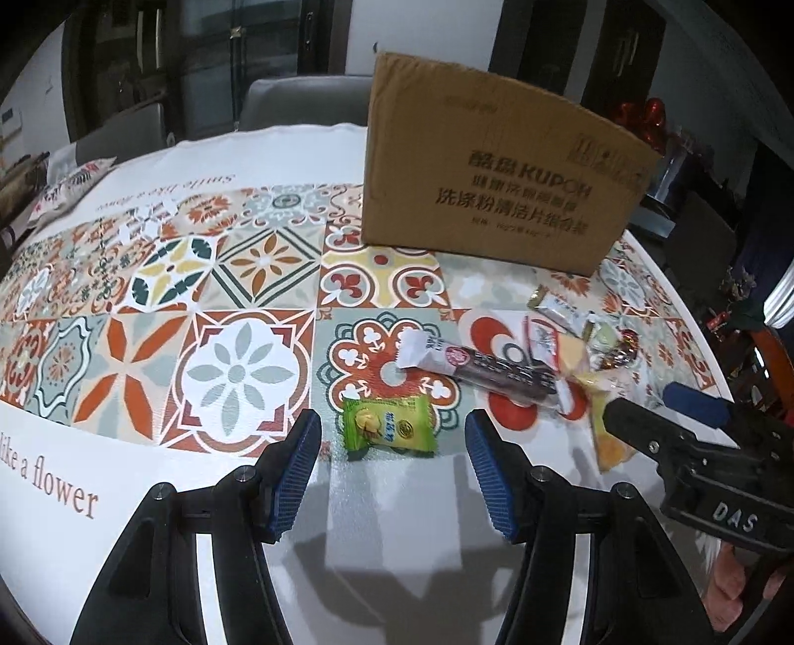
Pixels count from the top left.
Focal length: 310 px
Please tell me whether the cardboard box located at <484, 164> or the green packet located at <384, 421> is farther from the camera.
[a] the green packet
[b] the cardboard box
[b]
